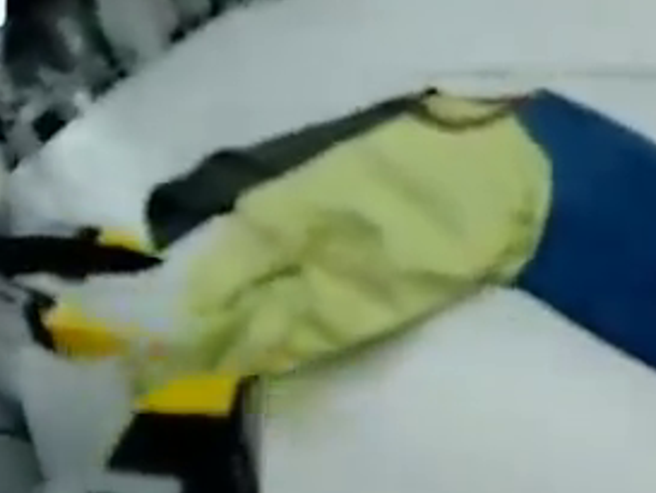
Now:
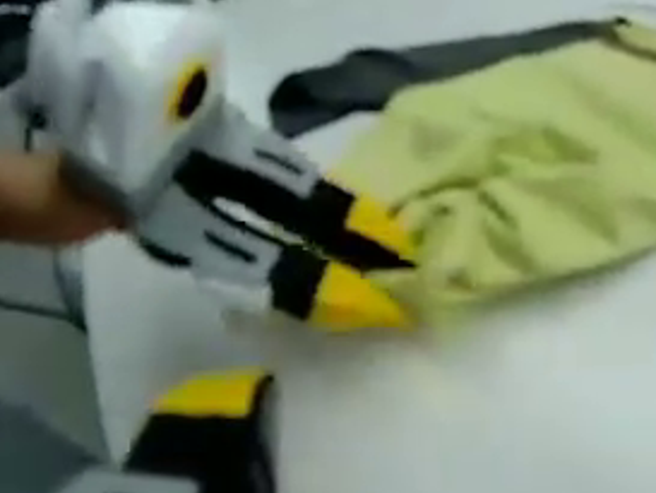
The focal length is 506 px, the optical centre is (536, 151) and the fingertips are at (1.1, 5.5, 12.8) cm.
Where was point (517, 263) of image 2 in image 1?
[323, 336]
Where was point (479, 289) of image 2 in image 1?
[295, 361]
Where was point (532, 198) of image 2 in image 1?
[332, 278]
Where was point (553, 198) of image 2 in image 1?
[348, 276]
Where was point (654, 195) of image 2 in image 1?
[427, 264]
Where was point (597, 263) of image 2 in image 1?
[385, 329]
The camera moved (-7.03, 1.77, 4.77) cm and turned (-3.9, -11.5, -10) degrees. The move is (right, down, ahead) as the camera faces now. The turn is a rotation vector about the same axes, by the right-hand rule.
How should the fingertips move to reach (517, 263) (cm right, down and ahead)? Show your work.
Match in image 1: (323, 336)
Lens distortion: too large to triangulate
Depth by eye ≈ 22.7 cm
Right of the camera = (x - centre x) * depth / focal length = (517 - 536) * 22.7 / 506 = -0.9 cm
Down from the camera = (y - centre y) * depth / focal length = (263 - 151) * 22.7 / 506 = 5.0 cm
Offset = (right, down, depth) - fingertips = (-0.9, 5.0, 22.7) - (1.1, 5.5, 12.8) = (-2.0, -0.5, 9.9) cm
Between the fingers? no
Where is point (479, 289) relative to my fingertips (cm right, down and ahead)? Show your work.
Match in image 1: (295, 361)
Lens distortion: too large to triangulate
Depth by eye ≈ 22.4 cm
Right of the camera ≈ -2.6 cm
Down from the camera ≈ 6.3 cm
Offset = (right, down, depth) - fingertips = (-2.6, 6.3, 22.4) - (1.1, 5.5, 12.8) = (-3.7, 0.8, 9.6) cm
Between the fingers? no
